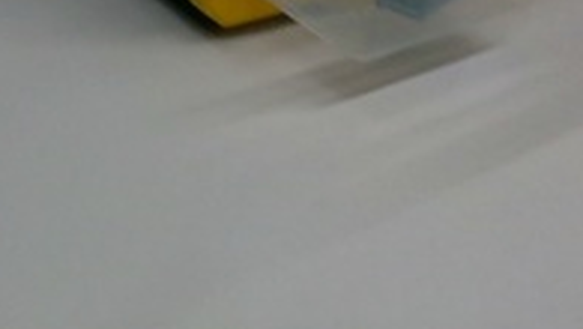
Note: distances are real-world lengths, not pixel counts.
Between the point at column 297, row 282 and the point at column 342, row 180, how far is it?
Answer:
From the point at column 342, row 180 to the point at column 297, row 282 it is 5.5 centimeters.
how far away is the point at column 270, row 183 from the camera in this shot
Answer:
Relative to the camera, the point at column 270, row 183 sits at a depth of 23.6 centimeters.
depth check: the point at column 4, row 73 beyond the point at column 145, row 28?
Answer:
No
Check which of the point at column 109, row 19 and the point at column 342, row 180 is farther from the camera.
Answer:
Of the two, the point at column 109, row 19 and the point at column 342, row 180, the farther is the point at column 109, row 19.
Compare the depth of the point at column 297, row 282 and the point at column 437, row 127. Which is farther?
Answer:
Comparing how far the point at column 297, row 282 and the point at column 437, row 127 are from the camera, the farther is the point at column 437, row 127.
What's the as-the-crow-flies distance from the point at column 109, row 19 to the point at column 145, row 28?
Answer:
The estimated distance from the point at column 145, row 28 to the point at column 109, row 19 is 2.0 centimeters.
How far apart are the point at column 437, row 127 and the point at column 4, row 73 in real space, point to point?
Answer:
The segment joining the point at column 437, row 127 and the point at column 4, row 73 has a length of 18.6 centimeters.
